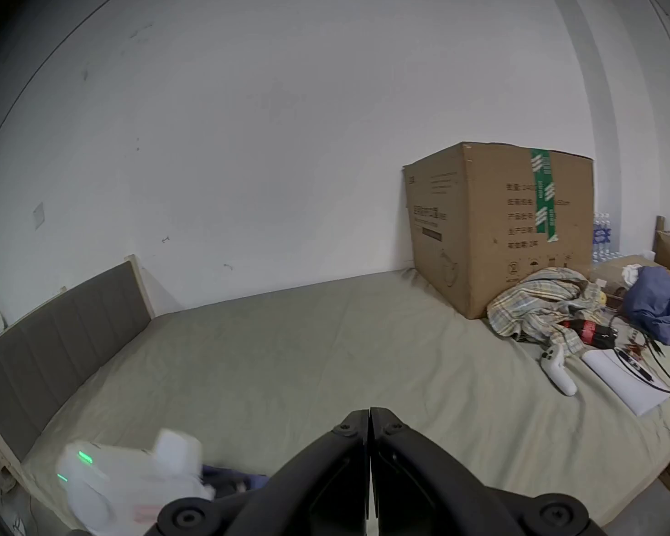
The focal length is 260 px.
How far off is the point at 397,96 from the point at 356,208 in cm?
58.8

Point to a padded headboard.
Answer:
(55, 342)

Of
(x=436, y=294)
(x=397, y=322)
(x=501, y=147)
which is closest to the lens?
(x=501, y=147)

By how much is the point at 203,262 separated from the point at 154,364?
62.7 centimetres

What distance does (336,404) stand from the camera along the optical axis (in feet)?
1.51

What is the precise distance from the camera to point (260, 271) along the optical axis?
4.172 feet

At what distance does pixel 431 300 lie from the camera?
2.777ft

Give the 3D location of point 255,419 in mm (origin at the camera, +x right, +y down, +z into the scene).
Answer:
(-172, 297, 452)

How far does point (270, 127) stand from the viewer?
1.09m

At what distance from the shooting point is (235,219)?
1205 mm

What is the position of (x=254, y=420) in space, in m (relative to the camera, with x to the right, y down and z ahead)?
(-0.173, 0.298, 0.446)

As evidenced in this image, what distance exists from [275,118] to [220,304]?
3.042 feet

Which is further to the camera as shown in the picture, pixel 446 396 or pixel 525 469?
pixel 446 396

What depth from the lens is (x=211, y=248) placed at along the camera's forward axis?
1.24 meters

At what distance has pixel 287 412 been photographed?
0.46 m

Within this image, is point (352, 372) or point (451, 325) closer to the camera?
point (352, 372)

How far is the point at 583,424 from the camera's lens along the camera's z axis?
23.2cm

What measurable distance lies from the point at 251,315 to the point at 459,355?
791 millimetres
